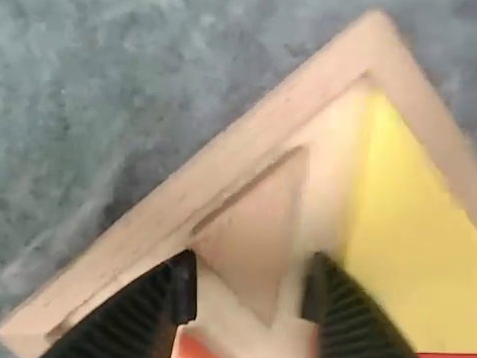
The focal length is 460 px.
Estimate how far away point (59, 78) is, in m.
0.109
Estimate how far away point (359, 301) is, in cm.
10.5
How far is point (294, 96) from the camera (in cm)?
10.4
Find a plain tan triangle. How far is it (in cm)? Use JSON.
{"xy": [242, 241], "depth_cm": 12.1}
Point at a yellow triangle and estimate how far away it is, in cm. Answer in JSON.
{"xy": [417, 253], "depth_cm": 11.8}
